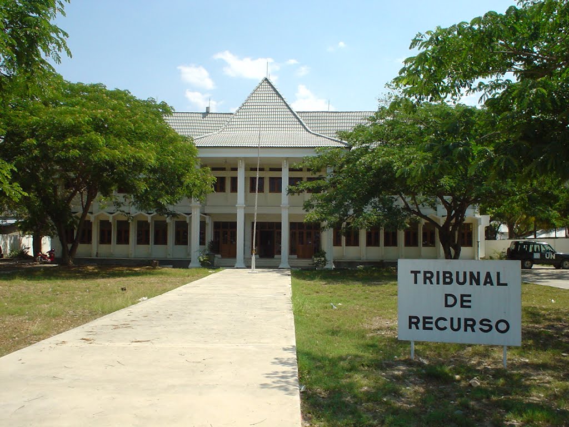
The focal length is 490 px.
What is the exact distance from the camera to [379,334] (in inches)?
344

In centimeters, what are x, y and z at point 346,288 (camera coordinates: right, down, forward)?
(222, 269, 1741)

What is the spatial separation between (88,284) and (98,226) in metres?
16.7

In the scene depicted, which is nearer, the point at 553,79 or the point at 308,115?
the point at 553,79

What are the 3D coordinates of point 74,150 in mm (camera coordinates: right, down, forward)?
(-7304, -2177, 16938)

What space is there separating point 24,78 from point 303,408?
8.47 m

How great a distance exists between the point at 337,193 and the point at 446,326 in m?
16.9

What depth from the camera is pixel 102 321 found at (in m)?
9.18

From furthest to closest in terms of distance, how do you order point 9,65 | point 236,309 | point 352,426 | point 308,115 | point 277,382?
point 308,115 > point 236,309 > point 9,65 > point 277,382 > point 352,426

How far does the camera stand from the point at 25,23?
29.2 feet

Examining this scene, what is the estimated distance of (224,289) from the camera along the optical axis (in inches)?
610

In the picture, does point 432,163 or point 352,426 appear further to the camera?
point 432,163

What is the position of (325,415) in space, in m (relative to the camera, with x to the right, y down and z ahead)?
(0.40, 1.94, 4.68)

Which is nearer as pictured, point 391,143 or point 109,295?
point 109,295

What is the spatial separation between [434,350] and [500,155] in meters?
3.37

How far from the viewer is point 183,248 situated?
107 feet

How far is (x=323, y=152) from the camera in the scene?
2584 centimetres

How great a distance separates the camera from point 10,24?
888cm

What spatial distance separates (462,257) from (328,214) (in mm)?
13611

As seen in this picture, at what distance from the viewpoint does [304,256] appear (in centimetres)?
3231

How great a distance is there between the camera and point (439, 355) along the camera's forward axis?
7352 mm

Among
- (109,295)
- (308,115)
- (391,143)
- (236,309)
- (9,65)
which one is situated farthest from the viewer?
(308,115)

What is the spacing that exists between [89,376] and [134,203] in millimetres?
19574
